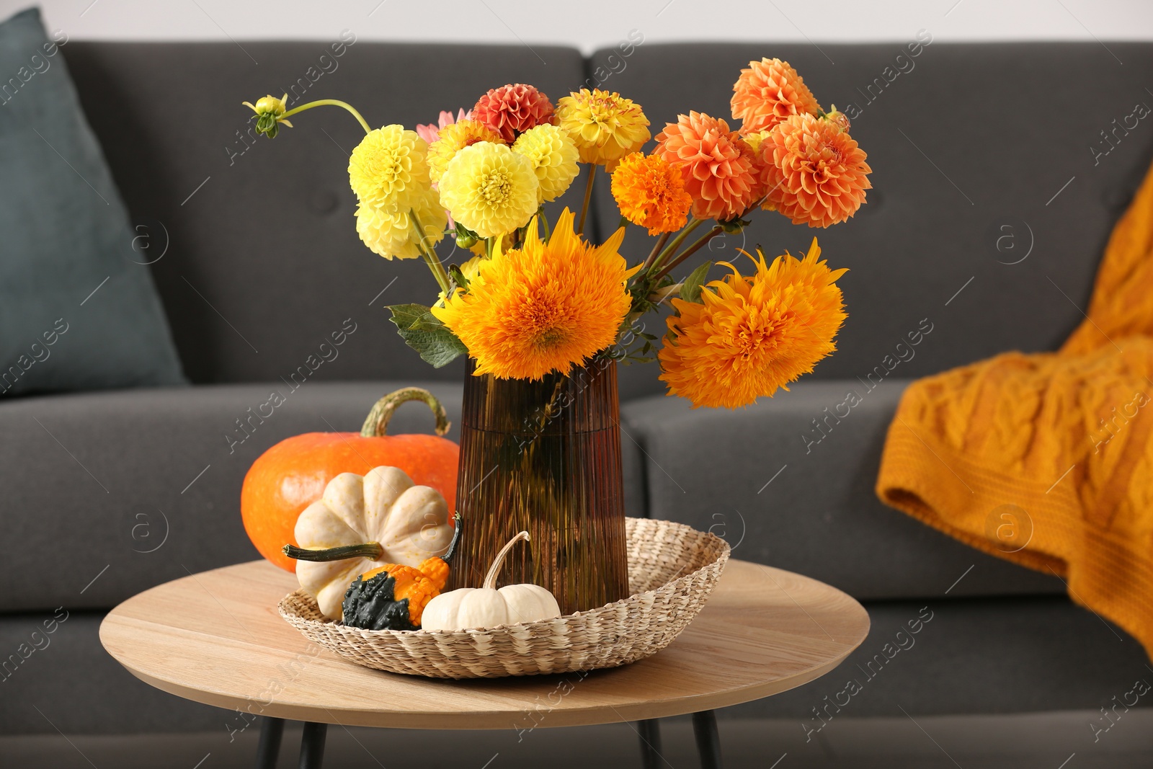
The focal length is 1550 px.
(1) Length of the orange pumpkin at column 337, row 457?
A: 18.9 cm B: 4.9 cm C: 9.6 cm
Solution: A: 18.9 cm
(2) length the autumn bouquet at column 587, row 280 please
A: 24.7 cm B: 40.4 cm
Solution: B: 40.4 cm
(3) Verify: width of the sofa backrest cushion at column 280, row 189 > 110 cm?
A: No B: Yes
Solution: A: No
(4) the amber glass vase at column 545, row 484, width
A: 11.5 cm B: 20.3 cm
Solution: A: 11.5 cm
(5) Given the sofa seat cushion at column 808, row 494 and the autumn bouquet at column 587, row 280, return the one closer to the camera.
A: the autumn bouquet B: the sofa seat cushion
Solution: A: the autumn bouquet
